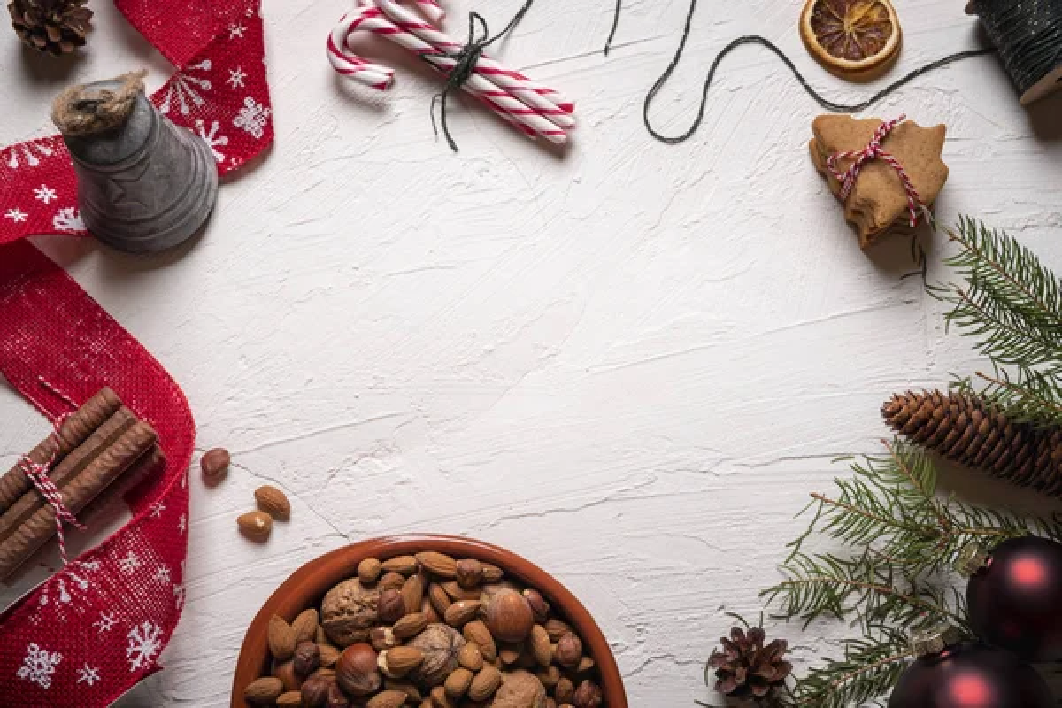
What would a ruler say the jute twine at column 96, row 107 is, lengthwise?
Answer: about 5.6 cm
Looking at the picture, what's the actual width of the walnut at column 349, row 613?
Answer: about 3.7 cm
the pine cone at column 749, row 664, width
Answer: about 4.9 cm
